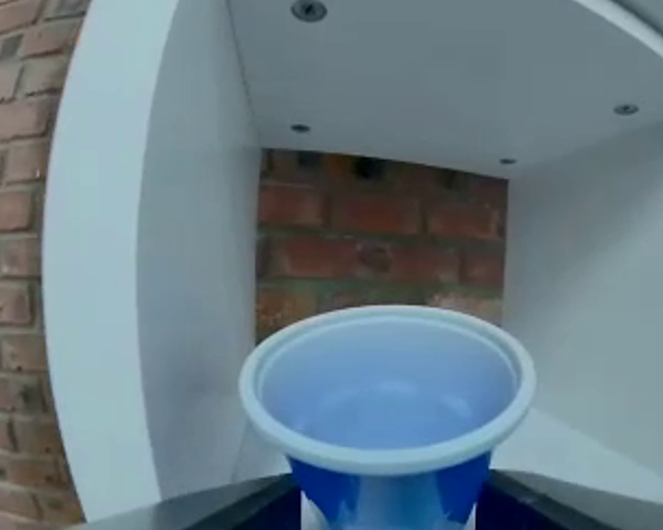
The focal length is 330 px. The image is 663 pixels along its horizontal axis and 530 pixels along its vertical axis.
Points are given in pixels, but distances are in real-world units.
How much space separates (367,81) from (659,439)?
0.940 ft

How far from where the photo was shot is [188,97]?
0.103 meters

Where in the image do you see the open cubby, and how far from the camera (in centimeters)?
(417, 73), 16.9 centimeters

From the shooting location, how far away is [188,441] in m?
0.103

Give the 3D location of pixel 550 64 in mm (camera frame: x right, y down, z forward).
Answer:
(104, -106, 134)

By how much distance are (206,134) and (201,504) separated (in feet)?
0.413

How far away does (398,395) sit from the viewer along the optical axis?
94 millimetres

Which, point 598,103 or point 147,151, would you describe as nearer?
point 147,151

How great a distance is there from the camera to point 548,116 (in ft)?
0.605

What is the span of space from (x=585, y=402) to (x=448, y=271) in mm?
247

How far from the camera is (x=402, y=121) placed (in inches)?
9.12

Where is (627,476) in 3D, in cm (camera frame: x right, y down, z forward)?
(18.1, 12.7, 12.6)

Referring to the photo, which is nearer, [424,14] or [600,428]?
[424,14]

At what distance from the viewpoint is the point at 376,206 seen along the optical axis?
404mm

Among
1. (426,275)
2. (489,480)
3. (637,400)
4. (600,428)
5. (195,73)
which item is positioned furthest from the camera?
(426,275)

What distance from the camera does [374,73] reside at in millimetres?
176

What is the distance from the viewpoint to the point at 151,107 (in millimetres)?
79

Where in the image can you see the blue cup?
(384, 422)

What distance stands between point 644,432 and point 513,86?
0.769 ft
